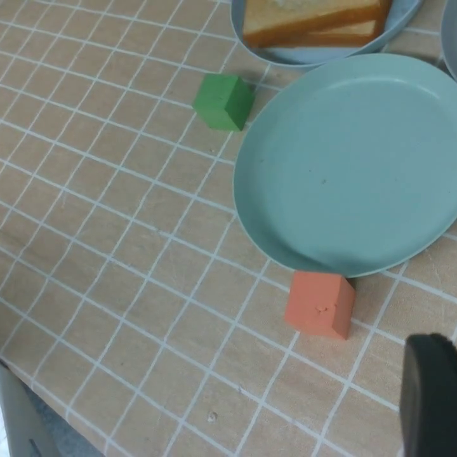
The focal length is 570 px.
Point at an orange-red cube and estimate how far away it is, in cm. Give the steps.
Location: (318, 305)
Endpoints: (288, 299), (352, 309)
Span in the image = sqrt((352 - 288)^2 + (309 - 299)^2) = 65 px
Actual span ≈ 4.5 cm
Distance = focal length * actual span / span in the image = 570 * 4.5 / 65 = 39.5 cm
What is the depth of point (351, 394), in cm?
37.8
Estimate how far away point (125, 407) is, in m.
0.441
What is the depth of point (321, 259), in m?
0.423
